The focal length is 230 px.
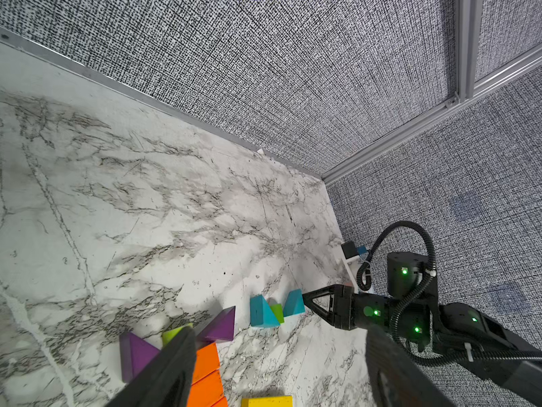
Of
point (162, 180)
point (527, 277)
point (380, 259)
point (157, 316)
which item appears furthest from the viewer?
point (380, 259)

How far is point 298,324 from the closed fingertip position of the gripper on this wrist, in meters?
0.39

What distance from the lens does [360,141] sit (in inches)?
28.83

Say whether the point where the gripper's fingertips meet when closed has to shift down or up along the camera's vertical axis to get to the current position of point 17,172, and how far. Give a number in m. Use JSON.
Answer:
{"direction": "up", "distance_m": 0.079}

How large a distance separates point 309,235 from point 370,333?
0.52 meters

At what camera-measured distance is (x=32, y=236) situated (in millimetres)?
212

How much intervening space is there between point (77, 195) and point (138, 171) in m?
0.08

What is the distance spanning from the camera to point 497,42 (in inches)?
19.84

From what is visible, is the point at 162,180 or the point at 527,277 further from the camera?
the point at 527,277

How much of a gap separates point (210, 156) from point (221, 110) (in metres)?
0.11

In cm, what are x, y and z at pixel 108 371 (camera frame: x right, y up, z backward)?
(-15.3, -14.8, -21.5)

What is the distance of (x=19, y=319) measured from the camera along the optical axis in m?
0.19

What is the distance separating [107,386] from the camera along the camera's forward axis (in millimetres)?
211

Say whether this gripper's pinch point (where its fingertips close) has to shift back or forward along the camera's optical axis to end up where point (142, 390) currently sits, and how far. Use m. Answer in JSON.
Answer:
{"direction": "back", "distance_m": 0.031}

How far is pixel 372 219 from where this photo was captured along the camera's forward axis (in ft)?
2.44

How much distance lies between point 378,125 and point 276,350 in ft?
2.05

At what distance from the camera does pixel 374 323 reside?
337mm

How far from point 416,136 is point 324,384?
680mm

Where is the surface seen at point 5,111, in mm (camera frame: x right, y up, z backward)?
(-262, 85, -231)

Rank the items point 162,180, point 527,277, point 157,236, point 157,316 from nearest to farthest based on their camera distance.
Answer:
point 157,316 < point 157,236 < point 162,180 < point 527,277

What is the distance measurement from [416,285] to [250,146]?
0.41 m

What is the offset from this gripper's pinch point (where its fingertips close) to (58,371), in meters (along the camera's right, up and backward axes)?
(-0.181, -0.080, -0.098)

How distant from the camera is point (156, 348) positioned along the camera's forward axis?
8.91 inches

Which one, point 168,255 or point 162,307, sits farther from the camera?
point 168,255

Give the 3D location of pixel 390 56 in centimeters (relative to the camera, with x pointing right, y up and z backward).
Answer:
(25.0, 28.6, -47.4)

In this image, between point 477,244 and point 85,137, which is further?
point 477,244

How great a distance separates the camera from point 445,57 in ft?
1.67
